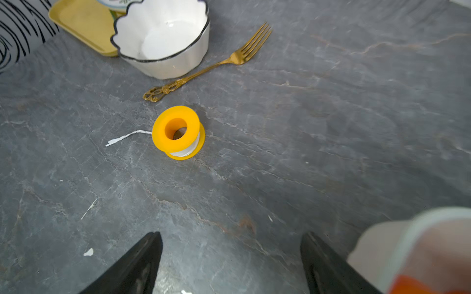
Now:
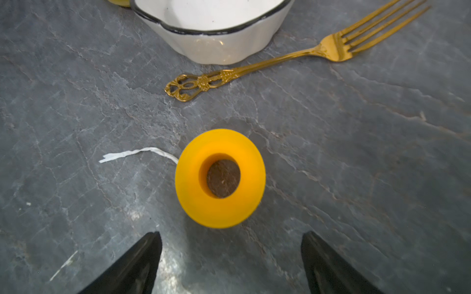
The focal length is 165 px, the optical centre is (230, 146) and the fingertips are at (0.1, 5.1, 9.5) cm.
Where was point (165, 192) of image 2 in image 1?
[149, 153]
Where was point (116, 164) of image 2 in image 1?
[116, 144]
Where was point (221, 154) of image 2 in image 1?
[176, 119]
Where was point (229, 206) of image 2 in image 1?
[183, 140]
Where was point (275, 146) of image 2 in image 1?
[211, 114]
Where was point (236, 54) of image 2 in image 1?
[182, 69]
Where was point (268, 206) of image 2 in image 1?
[209, 146]
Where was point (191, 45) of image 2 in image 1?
[155, 69]
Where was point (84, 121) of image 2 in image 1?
[93, 126]
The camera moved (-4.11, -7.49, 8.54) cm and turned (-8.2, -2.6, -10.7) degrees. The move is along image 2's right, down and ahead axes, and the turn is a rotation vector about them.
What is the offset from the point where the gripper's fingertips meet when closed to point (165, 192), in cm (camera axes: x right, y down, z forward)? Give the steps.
Same point in image 1: (149, 153)
Lens distortion: small
With the camera's turn undone = (149, 153) rotated by (8.2, 2.6, 10.7) degrees = (160, 115)
Shift in y = 115 - 192 = -77 px
Pixels from centre = 115 - 146 = -31 px
Depth = (focal length * move down - pixels from centre * move ahead) / shift = (165 * (-7.49) - (-31) * 8.54) / (-77) = (-1235.85 - (-264.74)) / (-77) = -971.11 / (-77) = 12.6 cm
Right of the camera: about -5.0 cm
Down from the camera: about 3.3 cm
From the fingertips = (right, down, depth) - fingertips = (-5.0, 3.3, 12.6) - (0.1, 5.1, 9.5) = (-5.1, -1.8, 3.1) cm
Between the fingers? no
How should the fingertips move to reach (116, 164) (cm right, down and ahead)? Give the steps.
Same point in image 1: (116, 144)
Lens distortion: small
With the camera's turn undone = (116, 144) rotated by (8.2, 2.6, 10.7) degrees = (129, 100)
Shift in y = 100 - 164 = -64 px
Pixels from centre = 100 - 146 = -46 px
Depth = (focal length * move down - pixels from centre * move ahead) / shift = (165 * (-7.49) - (-46) * 8.54) / (-64) = (-1235.85 - (-392.84)) / (-64) = -843.01 / (-64) = 13.2 cm
Right of the camera: about -9.2 cm
Down from the camera: about 1.3 cm
From the fingertips = (right, down, depth) - fingertips = (-9.2, 1.3, 13.2) - (0.1, 5.1, 9.5) = (-9.3, -3.8, 3.7) cm
Between the fingers? no
